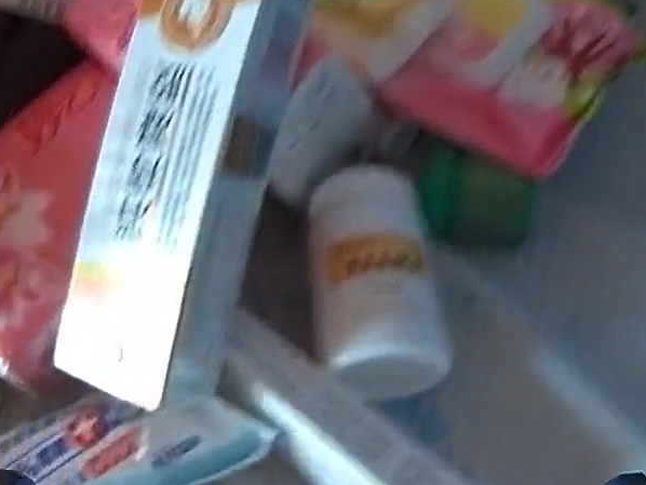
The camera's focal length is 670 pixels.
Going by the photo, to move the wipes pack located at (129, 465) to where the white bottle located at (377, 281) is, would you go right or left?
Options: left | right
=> right
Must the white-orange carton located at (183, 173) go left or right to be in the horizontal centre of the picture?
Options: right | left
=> right
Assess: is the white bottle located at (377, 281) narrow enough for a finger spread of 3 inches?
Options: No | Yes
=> Yes
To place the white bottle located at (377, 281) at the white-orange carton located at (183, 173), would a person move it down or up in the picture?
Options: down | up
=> up
